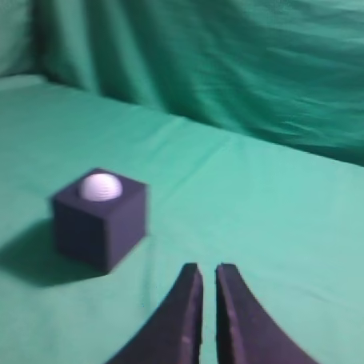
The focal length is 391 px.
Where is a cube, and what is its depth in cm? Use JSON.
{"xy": [101, 220], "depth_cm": 41.3}
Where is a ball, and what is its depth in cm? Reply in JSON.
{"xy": [99, 186], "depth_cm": 43.6}
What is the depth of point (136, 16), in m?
0.866
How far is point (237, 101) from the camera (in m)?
0.835
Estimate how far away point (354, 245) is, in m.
0.535
